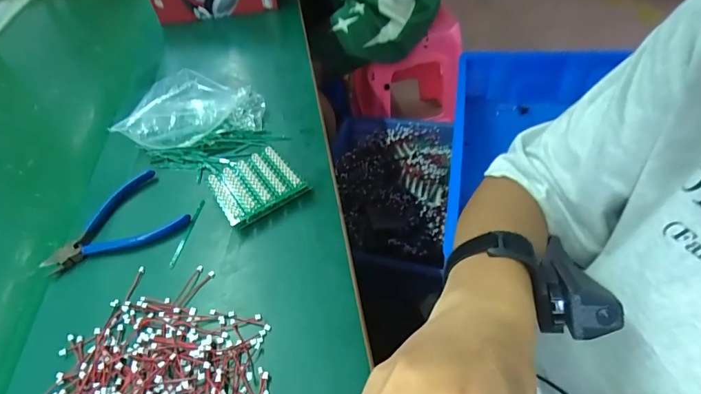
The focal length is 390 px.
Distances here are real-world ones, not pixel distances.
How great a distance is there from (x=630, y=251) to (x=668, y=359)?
6.8cm

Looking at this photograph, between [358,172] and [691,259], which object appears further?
[358,172]

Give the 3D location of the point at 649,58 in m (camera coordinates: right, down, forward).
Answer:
(0.201, -0.093, 0.272)

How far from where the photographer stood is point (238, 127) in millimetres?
506

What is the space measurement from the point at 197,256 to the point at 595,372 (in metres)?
0.354

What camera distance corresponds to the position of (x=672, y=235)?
0.242m

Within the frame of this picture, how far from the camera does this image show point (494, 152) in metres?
1.112

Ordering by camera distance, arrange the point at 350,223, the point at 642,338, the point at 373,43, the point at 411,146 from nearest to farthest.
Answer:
the point at 642,338 → the point at 350,223 → the point at 411,146 → the point at 373,43

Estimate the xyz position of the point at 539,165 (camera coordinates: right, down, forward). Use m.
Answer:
(0.159, -0.026, 0.336)

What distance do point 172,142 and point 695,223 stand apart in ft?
1.646

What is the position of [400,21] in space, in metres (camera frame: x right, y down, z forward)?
(0.144, -0.519, 1.165)

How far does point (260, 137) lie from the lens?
19.67 inches

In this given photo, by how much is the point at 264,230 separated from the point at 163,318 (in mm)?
124

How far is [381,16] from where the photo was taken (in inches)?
45.31

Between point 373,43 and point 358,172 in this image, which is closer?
point 358,172

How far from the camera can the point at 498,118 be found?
3.580 ft

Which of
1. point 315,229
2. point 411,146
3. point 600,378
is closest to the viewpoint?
point 600,378

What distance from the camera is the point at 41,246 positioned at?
0.413 m

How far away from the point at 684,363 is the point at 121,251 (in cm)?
46.6

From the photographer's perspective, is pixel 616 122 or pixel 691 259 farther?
pixel 616 122

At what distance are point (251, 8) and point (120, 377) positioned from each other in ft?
2.391

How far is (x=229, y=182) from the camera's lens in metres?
0.423

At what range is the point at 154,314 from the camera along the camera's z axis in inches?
13.18
